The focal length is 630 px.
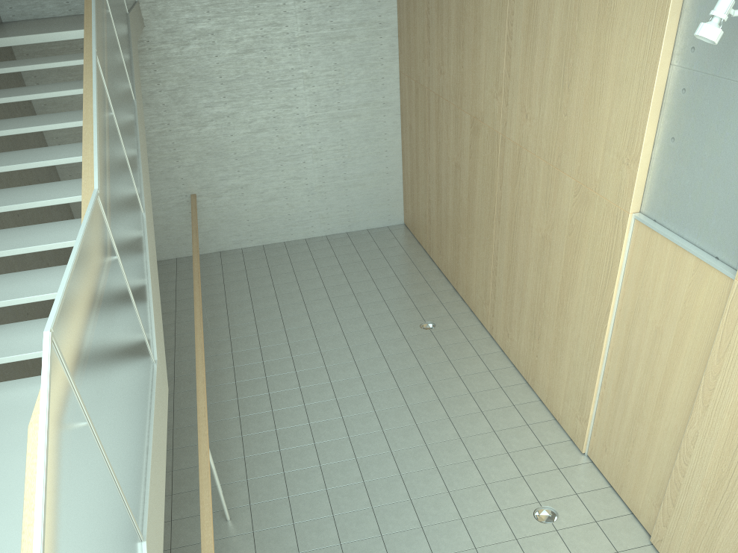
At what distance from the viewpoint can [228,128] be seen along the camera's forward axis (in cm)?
948

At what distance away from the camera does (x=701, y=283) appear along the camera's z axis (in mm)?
3794

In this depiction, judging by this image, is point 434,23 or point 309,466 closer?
point 309,466

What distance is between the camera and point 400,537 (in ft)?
14.8

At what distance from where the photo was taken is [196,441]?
5795 millimetres

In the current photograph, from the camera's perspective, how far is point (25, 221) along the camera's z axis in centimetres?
724

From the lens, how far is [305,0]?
9.17 meters

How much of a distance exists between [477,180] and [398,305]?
5.73 ft

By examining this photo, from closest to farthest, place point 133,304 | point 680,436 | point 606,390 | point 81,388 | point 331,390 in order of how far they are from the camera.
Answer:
point 81,388 → point 133,304 → point 680,436 → point 606,390 → point 331,390

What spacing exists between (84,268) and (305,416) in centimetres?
356

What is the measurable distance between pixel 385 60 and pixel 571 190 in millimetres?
5092

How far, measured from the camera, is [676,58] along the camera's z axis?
4.06m

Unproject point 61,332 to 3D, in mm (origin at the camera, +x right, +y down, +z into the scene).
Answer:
(-1067, 190, 2246)

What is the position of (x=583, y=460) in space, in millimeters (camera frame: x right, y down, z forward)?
(1830, 1506, 5192)

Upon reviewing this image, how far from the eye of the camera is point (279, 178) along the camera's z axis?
9870 millimetres

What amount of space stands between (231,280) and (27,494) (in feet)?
23.6

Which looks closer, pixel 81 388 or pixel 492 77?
pixel 81 388

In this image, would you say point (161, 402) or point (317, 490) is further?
point (317, 490)

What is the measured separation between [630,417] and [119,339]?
351 centimetres

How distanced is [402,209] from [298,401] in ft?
16.0

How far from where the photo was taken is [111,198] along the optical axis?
386 centimetres

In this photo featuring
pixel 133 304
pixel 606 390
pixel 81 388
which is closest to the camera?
pixel 81 388

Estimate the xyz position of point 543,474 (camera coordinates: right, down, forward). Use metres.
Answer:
(1.46, 1.59, 5.06)
